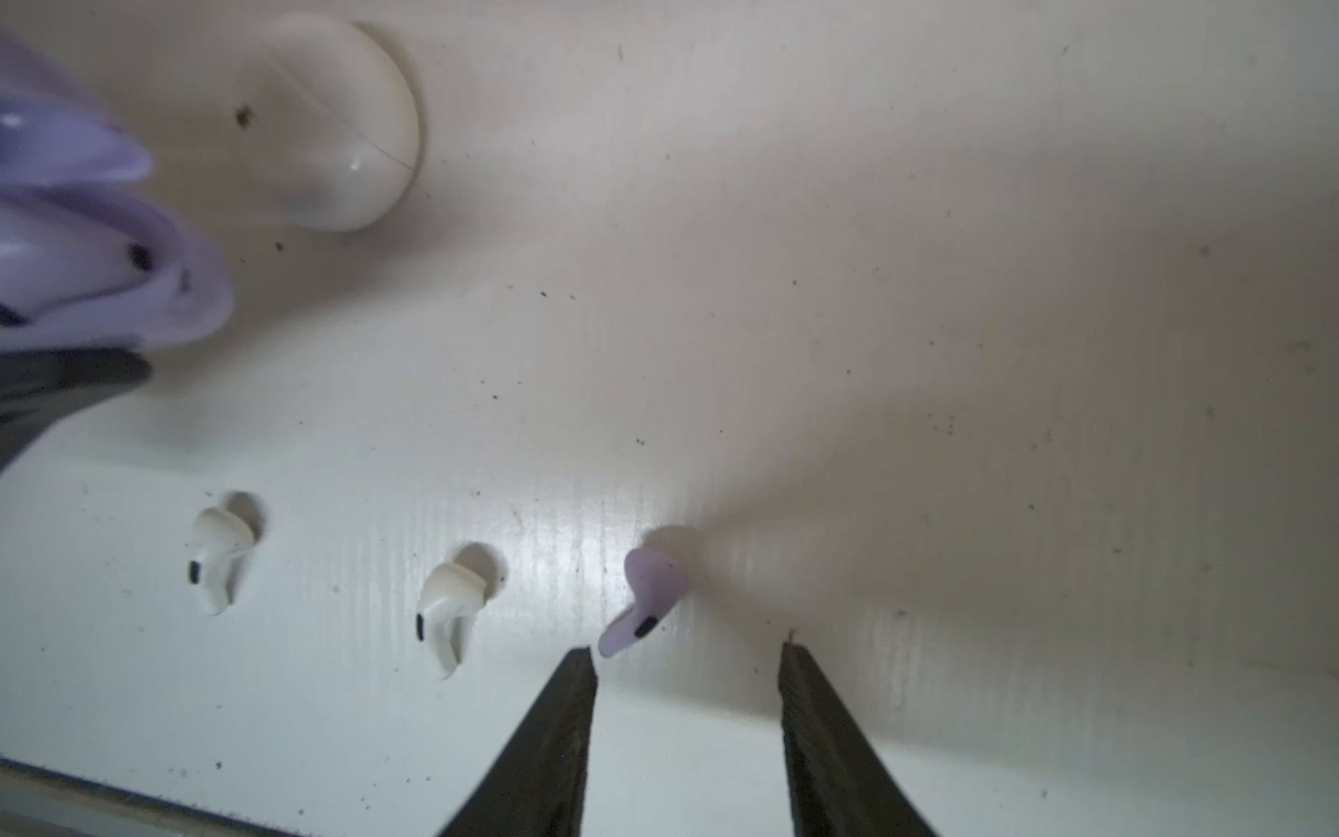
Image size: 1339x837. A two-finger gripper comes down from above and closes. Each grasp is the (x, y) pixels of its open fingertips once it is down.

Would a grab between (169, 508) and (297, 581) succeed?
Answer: Yes

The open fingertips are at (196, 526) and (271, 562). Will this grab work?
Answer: Yes

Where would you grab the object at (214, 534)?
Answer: [[165, 527], [301, 587]]

